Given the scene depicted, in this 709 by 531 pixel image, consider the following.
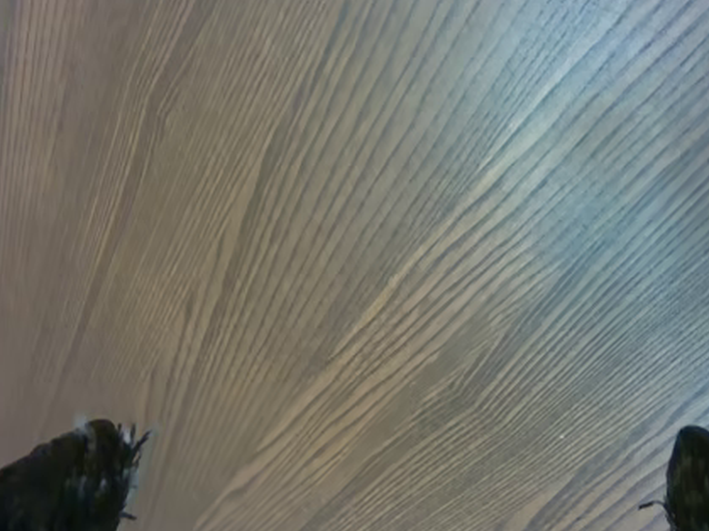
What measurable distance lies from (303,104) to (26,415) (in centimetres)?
55.4

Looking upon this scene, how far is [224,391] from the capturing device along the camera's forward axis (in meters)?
0.48

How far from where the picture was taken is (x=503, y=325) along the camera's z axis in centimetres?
32.2

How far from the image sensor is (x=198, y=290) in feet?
1.48

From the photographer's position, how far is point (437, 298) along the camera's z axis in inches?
13.39

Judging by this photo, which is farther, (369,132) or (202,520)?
(202,520)

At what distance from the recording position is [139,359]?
524mm

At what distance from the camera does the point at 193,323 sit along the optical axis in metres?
0.47

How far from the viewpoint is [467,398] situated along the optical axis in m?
0.35

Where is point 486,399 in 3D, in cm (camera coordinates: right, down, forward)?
(8.5, 8.6, 34.6)

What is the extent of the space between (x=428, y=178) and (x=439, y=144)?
0.068 ft

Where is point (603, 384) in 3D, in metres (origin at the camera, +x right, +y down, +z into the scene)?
(0.142, 0.068, 0.302)

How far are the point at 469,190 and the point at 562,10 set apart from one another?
0.10 m

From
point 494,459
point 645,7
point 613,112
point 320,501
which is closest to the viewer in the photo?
point 645,7

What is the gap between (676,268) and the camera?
26.3 cm

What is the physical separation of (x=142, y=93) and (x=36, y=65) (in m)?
0.12

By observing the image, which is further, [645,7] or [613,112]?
[613,112]

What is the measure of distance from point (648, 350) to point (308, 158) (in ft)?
0.76

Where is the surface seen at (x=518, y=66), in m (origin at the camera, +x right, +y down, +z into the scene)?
(0.084, -0.102, 0.271)

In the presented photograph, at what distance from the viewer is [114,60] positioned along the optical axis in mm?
417

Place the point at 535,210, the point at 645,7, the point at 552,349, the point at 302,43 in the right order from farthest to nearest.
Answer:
the point at 302,43 → the point at 552,349 → the point at 535,210 → the point at 645,7

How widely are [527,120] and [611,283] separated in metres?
0.10

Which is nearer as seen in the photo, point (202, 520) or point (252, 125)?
point (252, 125)
